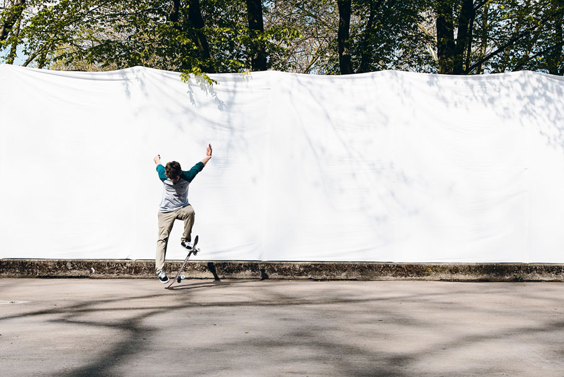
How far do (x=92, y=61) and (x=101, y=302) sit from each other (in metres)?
8.62

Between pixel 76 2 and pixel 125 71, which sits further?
pixel 76 2

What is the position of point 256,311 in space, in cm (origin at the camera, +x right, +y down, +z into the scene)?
(-26, 125, 686)

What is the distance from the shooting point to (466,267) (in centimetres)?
966

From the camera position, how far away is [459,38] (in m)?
16.2

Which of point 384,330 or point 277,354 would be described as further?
point 384,330

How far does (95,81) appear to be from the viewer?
9735 millimetres

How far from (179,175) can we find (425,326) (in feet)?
13.0

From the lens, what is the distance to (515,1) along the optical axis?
608 inches

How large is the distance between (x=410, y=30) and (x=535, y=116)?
26.7 ft

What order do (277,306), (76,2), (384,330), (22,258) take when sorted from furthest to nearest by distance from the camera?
1. (76,2)
2. (22,258)
3. (277,306)
4. (384,330)

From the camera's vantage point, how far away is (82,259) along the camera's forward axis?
9580mm

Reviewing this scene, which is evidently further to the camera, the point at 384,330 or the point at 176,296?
the point at 176,296

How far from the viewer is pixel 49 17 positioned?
46.3 ft

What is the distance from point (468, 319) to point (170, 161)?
14.8 feet

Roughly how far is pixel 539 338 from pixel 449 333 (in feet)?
2.43

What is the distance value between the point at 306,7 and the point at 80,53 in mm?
9014

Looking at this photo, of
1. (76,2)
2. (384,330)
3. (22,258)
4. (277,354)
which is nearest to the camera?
(277,354)

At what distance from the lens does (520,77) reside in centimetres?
990

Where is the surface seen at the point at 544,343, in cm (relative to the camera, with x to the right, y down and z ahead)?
(212, 125, 546)

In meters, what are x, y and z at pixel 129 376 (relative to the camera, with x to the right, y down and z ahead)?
(-0.97, 1.19, 4.27)

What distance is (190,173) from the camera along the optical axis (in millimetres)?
8841

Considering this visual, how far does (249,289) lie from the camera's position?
8507 mm
